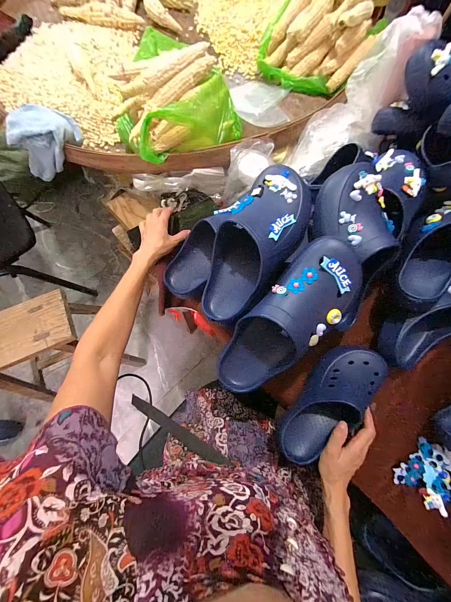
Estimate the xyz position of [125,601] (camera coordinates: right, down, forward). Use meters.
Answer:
(-0.058, 0.175, 0.142)

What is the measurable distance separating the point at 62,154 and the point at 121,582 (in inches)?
30.22

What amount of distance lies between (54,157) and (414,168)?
80.9 cm

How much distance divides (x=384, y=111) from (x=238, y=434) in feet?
2.703

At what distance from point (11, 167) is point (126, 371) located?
1.285 metres

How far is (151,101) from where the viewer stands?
1.707 ft

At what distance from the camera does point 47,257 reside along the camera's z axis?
137.9 centimetres

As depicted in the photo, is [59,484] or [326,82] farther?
[326,82]

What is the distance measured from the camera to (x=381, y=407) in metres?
0.502

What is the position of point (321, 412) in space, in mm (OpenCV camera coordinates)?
(188, 218, 478)

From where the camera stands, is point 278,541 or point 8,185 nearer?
point 278,541

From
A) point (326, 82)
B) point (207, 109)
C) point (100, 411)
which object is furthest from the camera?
point (326, 82)

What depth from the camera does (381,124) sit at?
0.609m

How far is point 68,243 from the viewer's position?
4.653 feet

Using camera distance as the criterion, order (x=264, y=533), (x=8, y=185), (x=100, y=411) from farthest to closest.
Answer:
1. (x=8, y=185)
2. (x=100, y=411)
3. (x=264, y=533)

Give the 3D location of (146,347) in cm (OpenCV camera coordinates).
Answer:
(-38.5, 22.8, 118.9)

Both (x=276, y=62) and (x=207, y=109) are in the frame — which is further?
(x=276, y=62)

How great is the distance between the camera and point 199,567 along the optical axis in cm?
17.6

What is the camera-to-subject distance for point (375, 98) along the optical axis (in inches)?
22.65

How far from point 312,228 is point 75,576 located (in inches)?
19.25

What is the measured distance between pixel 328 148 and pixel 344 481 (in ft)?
2.319

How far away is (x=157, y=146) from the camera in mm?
541

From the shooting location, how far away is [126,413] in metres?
1.111
